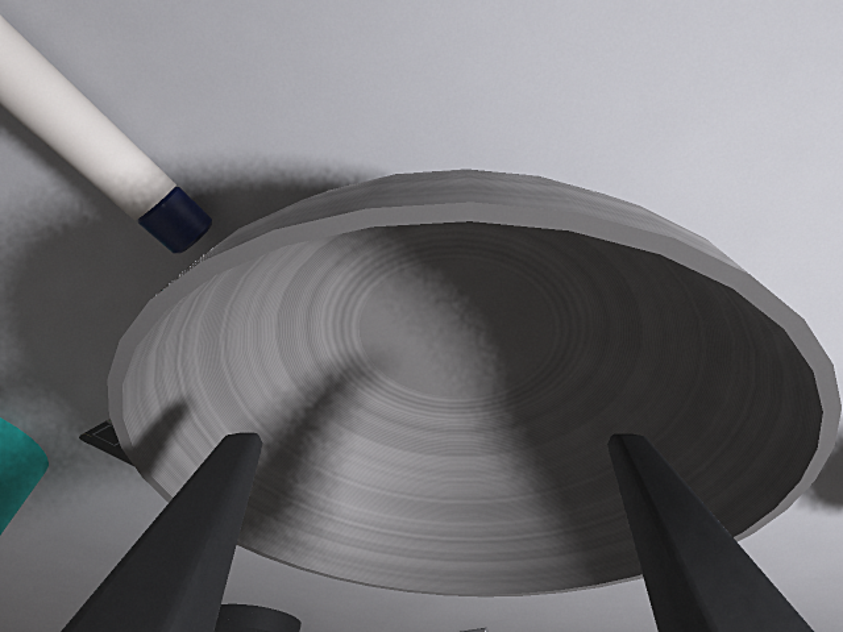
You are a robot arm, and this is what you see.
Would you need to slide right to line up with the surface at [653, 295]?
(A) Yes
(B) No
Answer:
(A) Yes
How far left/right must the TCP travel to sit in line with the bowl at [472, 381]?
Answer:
right 1.6 centimeters
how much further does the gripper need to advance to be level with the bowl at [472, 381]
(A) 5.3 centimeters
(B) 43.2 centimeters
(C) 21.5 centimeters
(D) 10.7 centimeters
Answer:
(A) 5.3 centimeters
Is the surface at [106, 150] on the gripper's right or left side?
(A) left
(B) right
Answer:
(A) left
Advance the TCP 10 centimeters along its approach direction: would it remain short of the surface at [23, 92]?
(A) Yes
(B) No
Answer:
(B) No
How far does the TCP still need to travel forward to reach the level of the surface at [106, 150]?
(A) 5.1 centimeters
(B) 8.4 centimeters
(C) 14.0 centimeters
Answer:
(A) 5.1 centimeters
